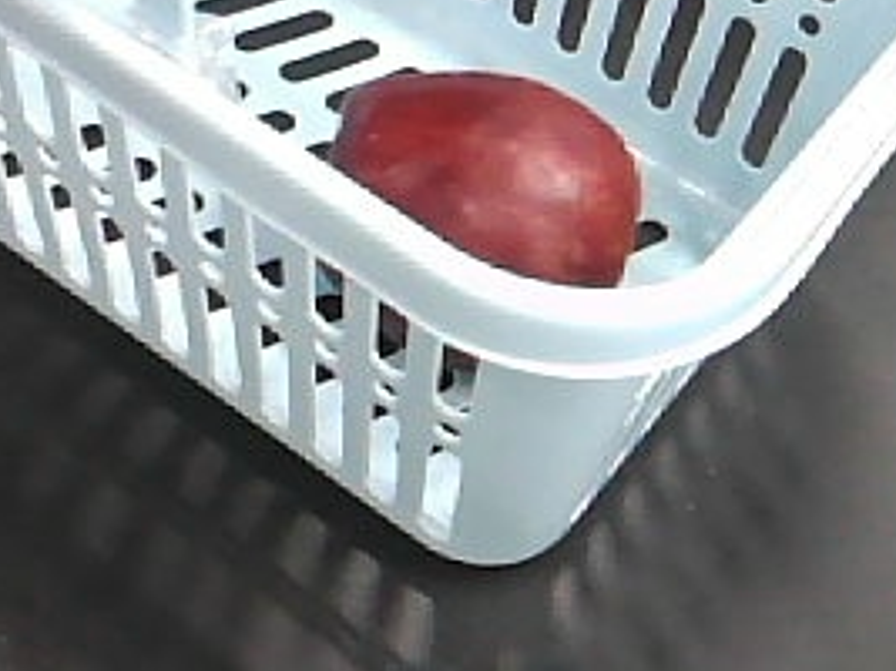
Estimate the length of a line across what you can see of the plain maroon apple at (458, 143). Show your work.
Physical size ~ 8.1 cm
Opposite edges: (353, 91), (638, 234)
Size in the image = sqrt((638 - 353)**2 + (234 - 91)**2) = 319 px
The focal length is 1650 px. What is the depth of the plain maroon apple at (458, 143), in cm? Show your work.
Distance = focal length * physical size / size in the image = 1650 * 8.1 / 319 = 41.9 cm
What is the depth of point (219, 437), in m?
0.44
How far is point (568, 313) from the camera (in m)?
0.29
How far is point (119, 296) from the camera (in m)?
0.43
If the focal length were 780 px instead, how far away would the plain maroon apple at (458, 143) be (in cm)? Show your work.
Distance = focal length * physical size / size in the image = 780 * 8.1 / 319 = 19.8 cm
